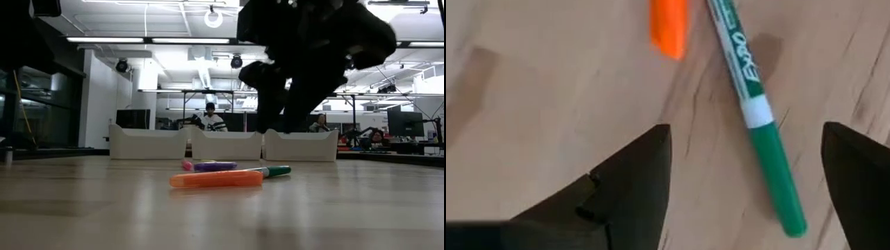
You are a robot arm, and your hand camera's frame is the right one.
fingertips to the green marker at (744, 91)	4.6cm
